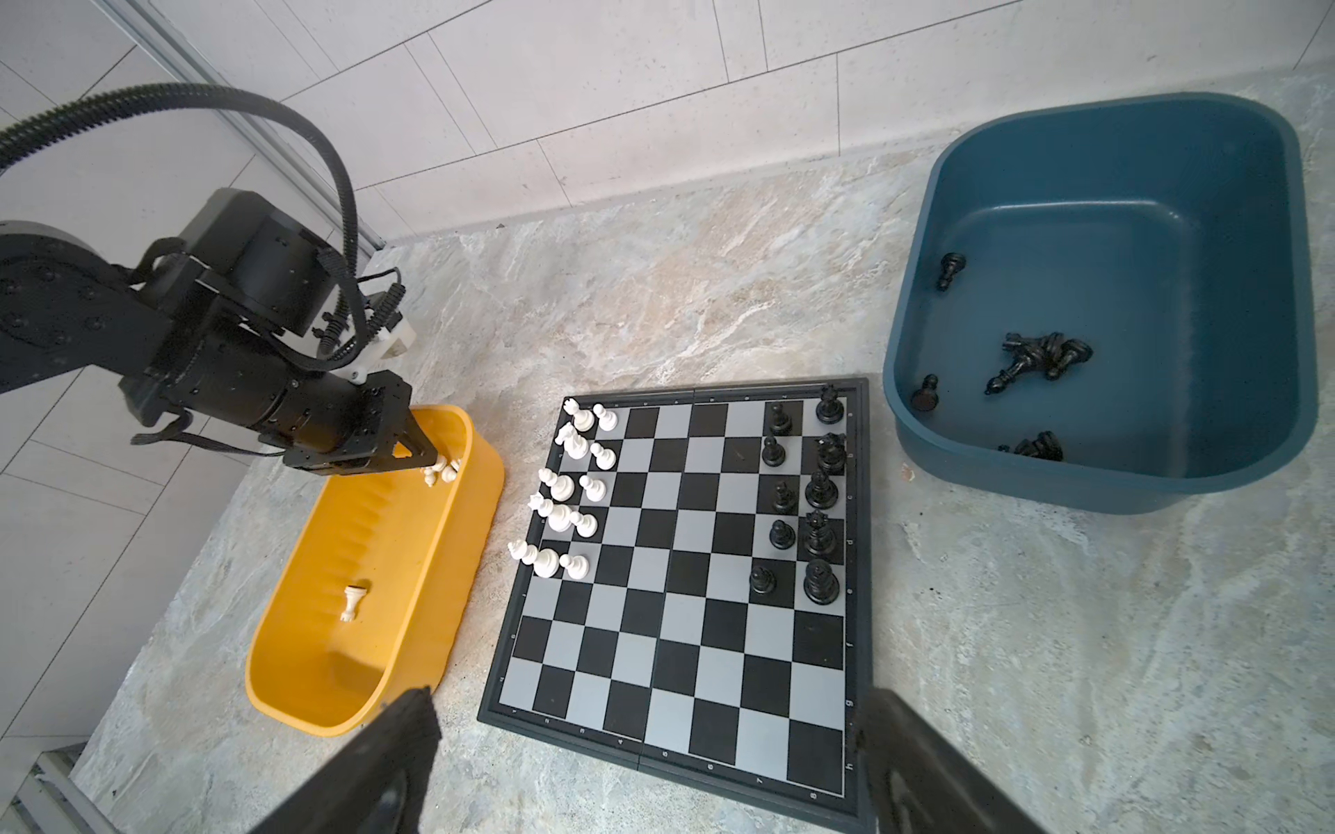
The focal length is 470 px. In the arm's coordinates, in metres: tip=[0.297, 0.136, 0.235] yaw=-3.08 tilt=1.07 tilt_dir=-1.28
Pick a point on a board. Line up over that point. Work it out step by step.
Board: pixel (701, 682)
Where the gripper would land: (781, 743)
Offset right in the picture ~ -0.042 m
Offset up in the picture ~ 0.031 m
Picture right, in the arm's axes = (cos(yaw), sin(yaw)) = (cos(-3.08), sin(-3.08)) = (-0.998, -0.062)
Picture up, in the arm's axes = (-sin(yaw), cos(yaw)) = (0.062, -0.998)
Move = offset right * picture right + offset up * picture up = -0.042 * (-0.998, -0.062) + 0.031 * (0.062, -0.998) = (0.044, -0.028) m
Goal = tip + move = (0.297, 0.136) + (0.044, -0.028) = (0.341, 0.108) m
Length of the move = sqrt(0.044**2 + (-0.028)**2) = 0.052 m
Already lined up (within 0.02 m)? 0.052 >= 0.02, so no
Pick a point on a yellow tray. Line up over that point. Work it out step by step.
Yellow tray: pixel (396, 534)
Where the gripper would land: (781, 743)
Offset right in the picture ~ -0.346 m
Offset up in the picture ~ 0.175 m
Picture right, in the arm's axes = (cos(yaw), sin(yaw)) = (cos(-3.08), sin(-3.08)) = (-0.998, -0.062)
Picture up, in the arm's axes = (-sin(yaw), cos(yaw)) = (0.062, -0.998)
Move = offset right * picture right + offset up * picture up = -0.346 * (-0.998, -0.062) + 0.175 * (0.062, -0.998) = (0.356, -0.153) m
Goal = tip + move = (0.297, 0.136) + (0.356, -0.153) = (0.653, -0.017) m
Length of the move = sqrt(0.356**2 + (-0.153)**2) = 0.387 m
Already lined up (within 0.02 m)? 0.387 >= 0.02, so no
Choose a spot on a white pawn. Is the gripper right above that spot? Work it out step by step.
White pawn: pixel (595, 488)
Where the gripper would land: (781, 743)
Offset right in the picture ~ -0.113 m
Offset up in the picture ~ 0.161 m
Picture right, in the arm's axes = (cos(yaw), sin(yaw)) = (cos(-3.08), sin(-3.08)) = (-0.998, -0.062)
Picture up, in the arm's axes = (-sin(yaw), cos(yaw)) = (0.062, -0.998)
Move = offset right * picture right + offset up * picture up = -0.113 * (-0.998, -0.062) + 0.161 * (0.062, -0.998) = (0.123, -0.154) m
Goal = tip + move = (0.297, 0.136) + (0.123, -0.154) = (0.420, -0.018) m
Length of the move = sqrt(0.123**2 + (-0.154)**2) = 0.197 m
Lined up (within 0.02 m)? 0.197 >= 0.02, so no
